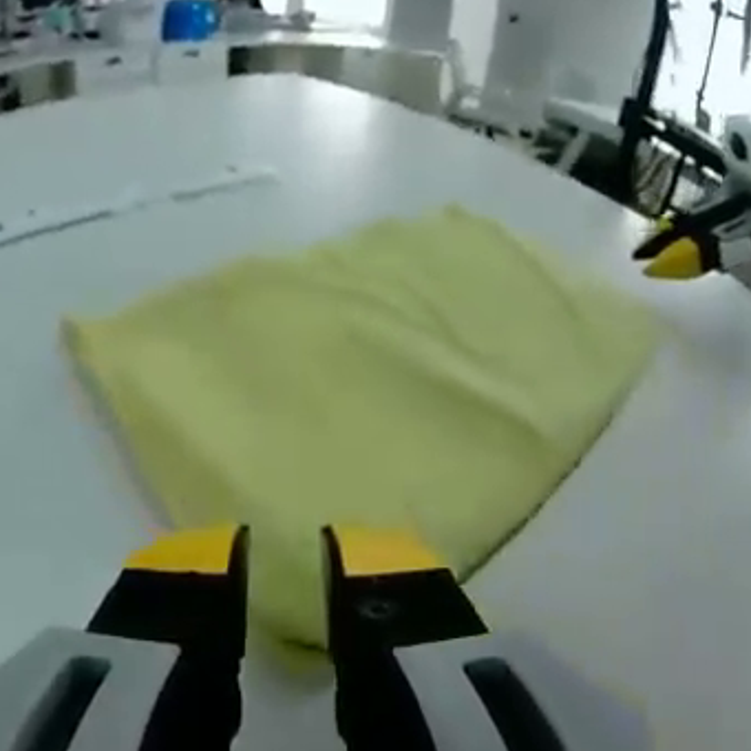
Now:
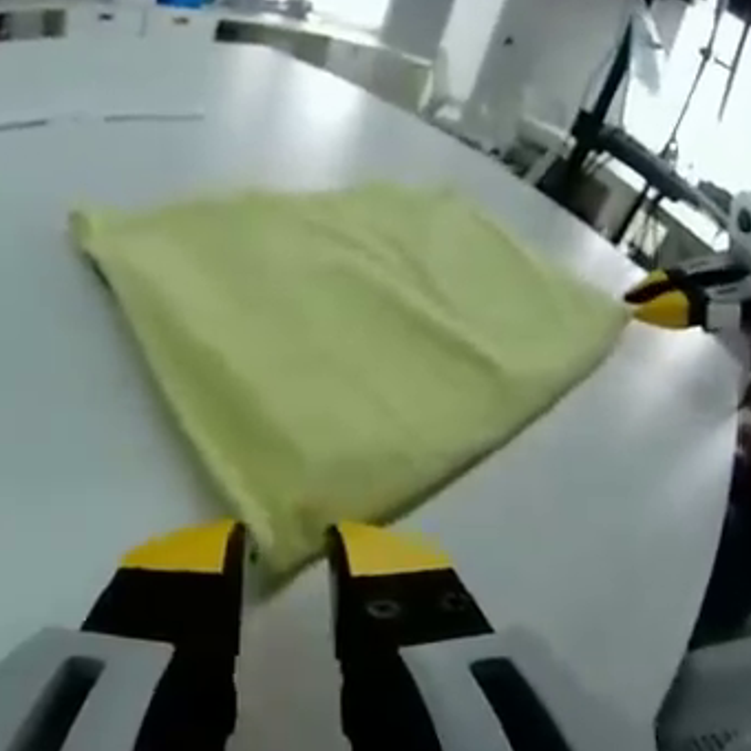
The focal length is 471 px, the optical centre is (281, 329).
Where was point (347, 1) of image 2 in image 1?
[347, 5]
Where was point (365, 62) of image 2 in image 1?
[379, 65]
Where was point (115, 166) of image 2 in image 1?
[201, 266]
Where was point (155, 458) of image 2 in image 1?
hidden
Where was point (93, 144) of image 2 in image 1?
[165, 238]
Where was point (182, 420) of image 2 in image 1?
hidden
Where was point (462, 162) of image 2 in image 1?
[528, 179]
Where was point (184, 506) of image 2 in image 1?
hidden
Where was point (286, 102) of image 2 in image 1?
[341, 142]
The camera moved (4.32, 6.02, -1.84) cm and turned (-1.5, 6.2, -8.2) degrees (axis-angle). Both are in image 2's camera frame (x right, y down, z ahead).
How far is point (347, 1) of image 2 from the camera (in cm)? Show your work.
Same point in image 1: (347, 5)
Lens distortion: too large to triangulate
Depth by eye ~ 421.7 cm
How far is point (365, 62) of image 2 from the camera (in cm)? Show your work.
Same point in image 1: (379, 65)
Lens distortion: too large to triangulate
Depth by eye ~ 276.1 cm
